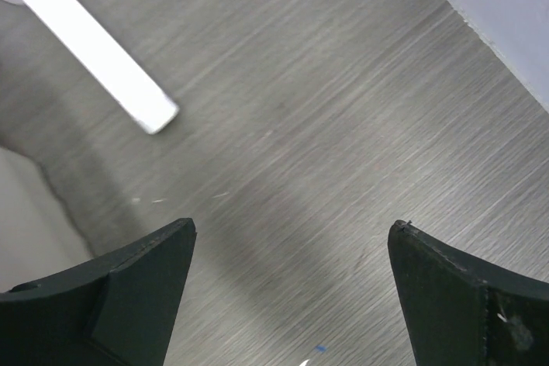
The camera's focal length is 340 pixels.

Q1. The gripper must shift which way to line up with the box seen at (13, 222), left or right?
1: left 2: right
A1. 1

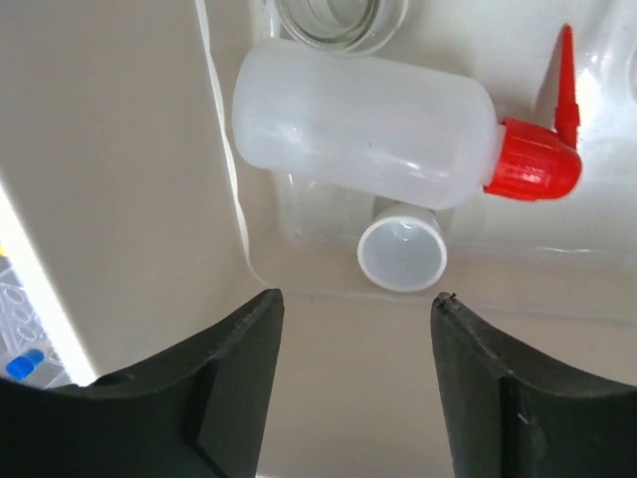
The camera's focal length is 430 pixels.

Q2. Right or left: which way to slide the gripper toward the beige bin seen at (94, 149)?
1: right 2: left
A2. 2

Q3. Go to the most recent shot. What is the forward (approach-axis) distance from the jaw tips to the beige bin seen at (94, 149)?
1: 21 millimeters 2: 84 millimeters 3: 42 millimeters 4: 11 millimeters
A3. 1

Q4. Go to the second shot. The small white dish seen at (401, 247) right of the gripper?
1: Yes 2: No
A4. 1

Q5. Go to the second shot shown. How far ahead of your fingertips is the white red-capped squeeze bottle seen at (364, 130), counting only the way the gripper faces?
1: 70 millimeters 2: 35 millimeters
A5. 1

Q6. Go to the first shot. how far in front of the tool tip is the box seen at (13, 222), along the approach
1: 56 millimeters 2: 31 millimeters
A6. 2

